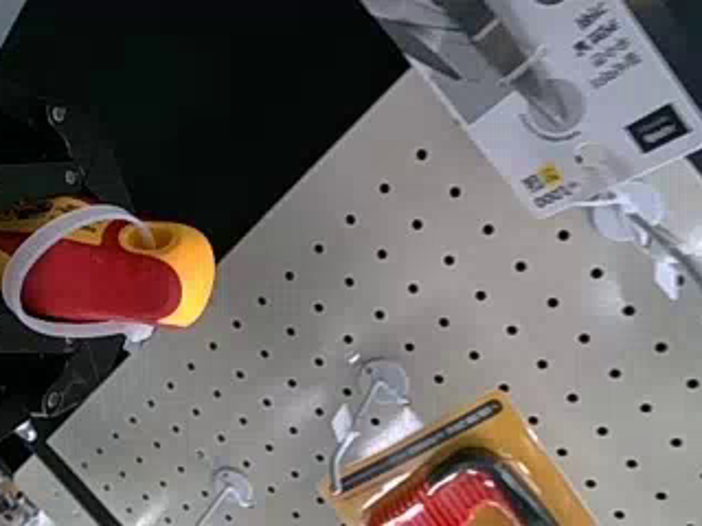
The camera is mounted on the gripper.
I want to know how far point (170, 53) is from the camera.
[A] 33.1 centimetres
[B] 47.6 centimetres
A
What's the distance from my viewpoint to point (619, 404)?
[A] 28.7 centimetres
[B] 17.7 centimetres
A
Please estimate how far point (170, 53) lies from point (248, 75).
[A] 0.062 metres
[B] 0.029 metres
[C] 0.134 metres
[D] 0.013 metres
A
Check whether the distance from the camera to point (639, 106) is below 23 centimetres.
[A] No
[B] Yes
B
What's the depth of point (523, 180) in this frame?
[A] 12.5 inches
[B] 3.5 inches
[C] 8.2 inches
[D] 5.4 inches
C
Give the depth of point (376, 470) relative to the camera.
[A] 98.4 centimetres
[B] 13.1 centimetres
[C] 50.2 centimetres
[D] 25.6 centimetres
D
